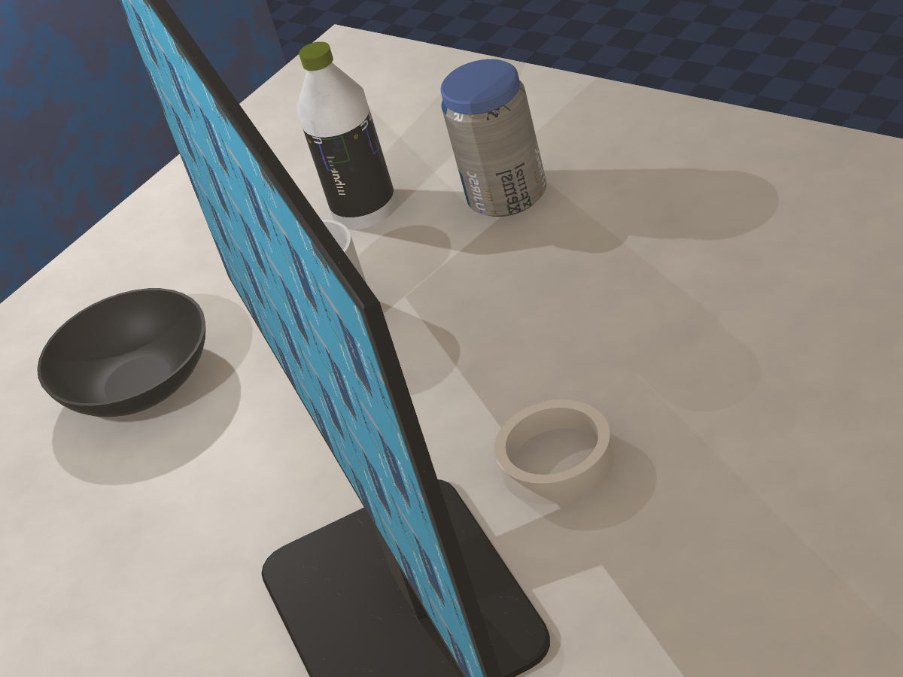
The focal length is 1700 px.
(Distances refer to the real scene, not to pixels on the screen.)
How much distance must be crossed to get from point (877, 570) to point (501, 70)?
24.28 inches

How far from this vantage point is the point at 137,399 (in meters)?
1.493

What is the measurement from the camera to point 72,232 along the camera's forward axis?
6.372 ft

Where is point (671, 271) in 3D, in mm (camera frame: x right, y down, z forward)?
(198, -60, 1529)

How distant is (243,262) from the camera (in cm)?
122.5

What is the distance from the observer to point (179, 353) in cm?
158.9

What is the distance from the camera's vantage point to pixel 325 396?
1.089 metres

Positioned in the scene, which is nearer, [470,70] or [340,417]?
[340,417]

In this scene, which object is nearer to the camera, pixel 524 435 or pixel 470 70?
pixel 524 435

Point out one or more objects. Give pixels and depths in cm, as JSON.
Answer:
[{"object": "jar", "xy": [493, 138], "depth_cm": 158.3}, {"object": "bottle", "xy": [343, 142], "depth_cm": 162.2}]

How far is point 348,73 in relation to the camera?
6.306 feet

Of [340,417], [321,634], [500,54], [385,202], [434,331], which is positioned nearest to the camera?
[340,417]

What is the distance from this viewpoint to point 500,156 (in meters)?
1.597

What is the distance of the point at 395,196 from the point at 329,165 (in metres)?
0.091

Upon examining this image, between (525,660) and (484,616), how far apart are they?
0.056 meters

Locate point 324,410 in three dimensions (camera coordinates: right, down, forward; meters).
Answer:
(-0.085, 0.048, 1.135)

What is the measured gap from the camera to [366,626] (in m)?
1.278

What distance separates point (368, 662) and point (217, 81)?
493 mm
